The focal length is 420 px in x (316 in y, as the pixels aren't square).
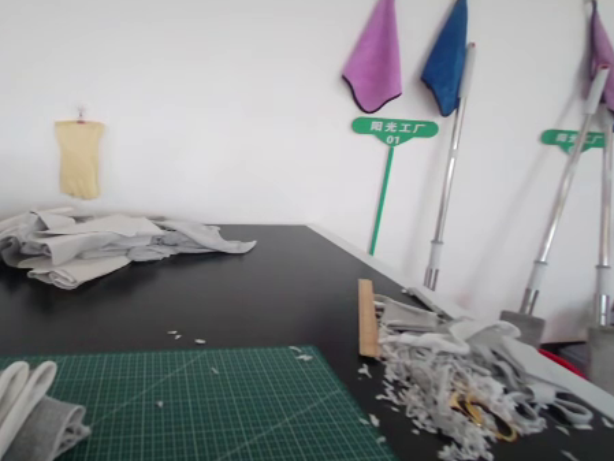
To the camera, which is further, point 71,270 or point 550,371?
point 71,270

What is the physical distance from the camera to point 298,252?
1217 mm

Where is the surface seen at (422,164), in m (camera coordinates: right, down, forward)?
(0.398, -0.319, 1.579)

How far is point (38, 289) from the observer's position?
805 millimetres

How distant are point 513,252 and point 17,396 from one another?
184.7cm

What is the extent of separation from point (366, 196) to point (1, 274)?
1189 millimetres

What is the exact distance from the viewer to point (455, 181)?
165.0cm

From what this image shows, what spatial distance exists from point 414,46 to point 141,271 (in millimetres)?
1221

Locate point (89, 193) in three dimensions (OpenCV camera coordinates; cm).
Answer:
(-67.8, -15.1, 121.1)

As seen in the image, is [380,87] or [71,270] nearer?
[71,270]

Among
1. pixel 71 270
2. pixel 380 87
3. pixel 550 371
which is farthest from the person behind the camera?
pixel 380 87

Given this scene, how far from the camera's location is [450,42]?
1382 millimetres

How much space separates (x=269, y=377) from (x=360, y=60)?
47.92 inches

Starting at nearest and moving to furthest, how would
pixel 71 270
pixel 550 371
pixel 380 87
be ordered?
pixel 550 371
pixel 71 270
pixel 380 87

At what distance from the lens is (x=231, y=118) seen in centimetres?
122.6

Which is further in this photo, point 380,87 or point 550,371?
point 380,87

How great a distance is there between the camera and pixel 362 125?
1.427 metres

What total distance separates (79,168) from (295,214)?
74.9cm

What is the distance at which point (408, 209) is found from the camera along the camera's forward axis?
1646mm

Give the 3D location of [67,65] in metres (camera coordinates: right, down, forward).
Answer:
(-0.641, -0.591, 0.977)

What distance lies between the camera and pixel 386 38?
1.284 m

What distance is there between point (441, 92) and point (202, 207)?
0.928 m

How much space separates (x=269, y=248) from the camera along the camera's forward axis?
1.190 m
